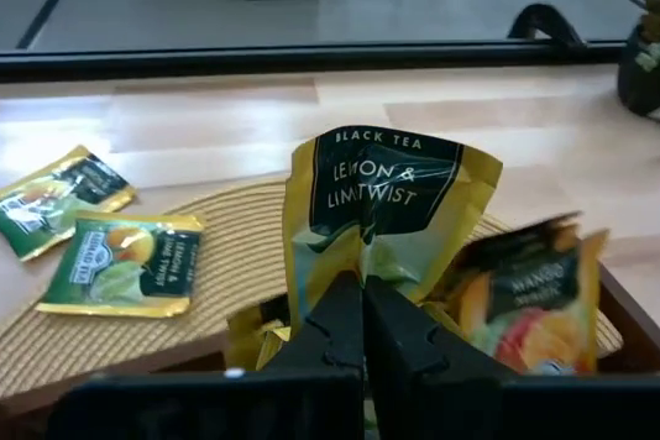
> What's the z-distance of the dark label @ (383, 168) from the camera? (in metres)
0.098 meters.
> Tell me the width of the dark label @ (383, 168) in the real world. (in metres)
0.033 meters.
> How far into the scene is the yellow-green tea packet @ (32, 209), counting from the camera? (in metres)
0.248 meters.
